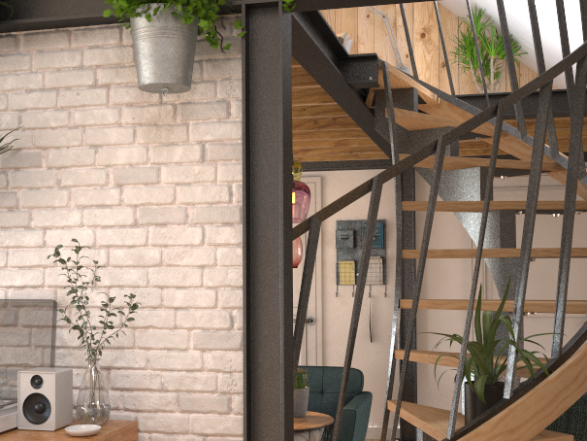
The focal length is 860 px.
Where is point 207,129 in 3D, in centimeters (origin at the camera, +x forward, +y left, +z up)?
(295, 30, 31)

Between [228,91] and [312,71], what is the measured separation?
0.95 meters

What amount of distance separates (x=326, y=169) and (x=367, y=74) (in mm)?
3401

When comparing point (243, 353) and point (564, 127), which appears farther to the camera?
point (564, 127)

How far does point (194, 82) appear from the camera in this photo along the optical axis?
2.97 m

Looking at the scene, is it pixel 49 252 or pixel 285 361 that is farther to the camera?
pixel 49 252

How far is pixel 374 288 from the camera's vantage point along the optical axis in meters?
7.53

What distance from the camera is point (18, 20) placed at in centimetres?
303

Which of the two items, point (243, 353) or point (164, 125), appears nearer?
point (243, 353)

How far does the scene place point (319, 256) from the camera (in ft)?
25.0

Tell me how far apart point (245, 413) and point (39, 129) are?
127 cm

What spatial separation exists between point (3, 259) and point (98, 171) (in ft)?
1.60

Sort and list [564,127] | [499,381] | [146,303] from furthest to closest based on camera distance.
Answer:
[564,127] > [499,381] > [146,303]

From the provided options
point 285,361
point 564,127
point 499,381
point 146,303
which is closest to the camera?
point 285,361

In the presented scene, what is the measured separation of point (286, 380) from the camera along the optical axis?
9.11 ft

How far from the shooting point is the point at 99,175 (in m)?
3.03

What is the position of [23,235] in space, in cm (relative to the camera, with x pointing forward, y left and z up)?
(309, 98, -5)

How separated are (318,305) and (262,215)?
4.83 m

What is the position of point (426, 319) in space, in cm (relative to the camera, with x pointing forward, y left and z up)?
(742, -114, -85)

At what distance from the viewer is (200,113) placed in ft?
9.70

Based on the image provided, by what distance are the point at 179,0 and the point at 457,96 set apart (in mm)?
2765

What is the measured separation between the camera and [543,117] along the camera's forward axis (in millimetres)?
3140

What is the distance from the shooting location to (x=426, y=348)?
7.41 meters
